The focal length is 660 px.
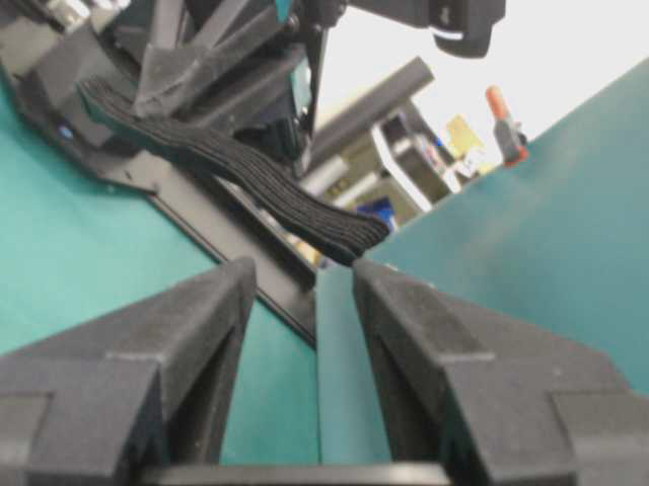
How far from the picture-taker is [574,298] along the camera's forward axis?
596mm

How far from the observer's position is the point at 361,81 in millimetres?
2819

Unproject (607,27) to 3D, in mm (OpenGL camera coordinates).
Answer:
(1189, 949, -2750)

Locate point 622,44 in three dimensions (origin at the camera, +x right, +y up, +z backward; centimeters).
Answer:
(125.9, 88.9, -277.4)

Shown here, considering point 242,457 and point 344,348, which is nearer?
point 242,457

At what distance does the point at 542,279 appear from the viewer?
25.28 inches

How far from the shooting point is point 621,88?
0.76 m

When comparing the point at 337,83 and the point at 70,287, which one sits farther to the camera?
the point at 337,83

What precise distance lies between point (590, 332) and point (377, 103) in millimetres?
2315

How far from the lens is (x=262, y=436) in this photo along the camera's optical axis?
63.2 centimetres

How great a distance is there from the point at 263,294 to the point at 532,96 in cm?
246.7

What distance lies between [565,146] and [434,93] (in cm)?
231.1

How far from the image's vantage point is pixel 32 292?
511 millimetres

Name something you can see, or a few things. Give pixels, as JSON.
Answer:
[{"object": "orange clamp", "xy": [502, 106]}, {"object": "Velcro", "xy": [255, 177]}, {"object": "black frame rail", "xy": [234, 254]}]

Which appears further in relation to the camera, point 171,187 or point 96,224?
point 171,187

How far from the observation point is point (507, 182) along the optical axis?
79.4 cm

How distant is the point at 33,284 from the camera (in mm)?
518

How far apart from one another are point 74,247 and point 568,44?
2.70 metres
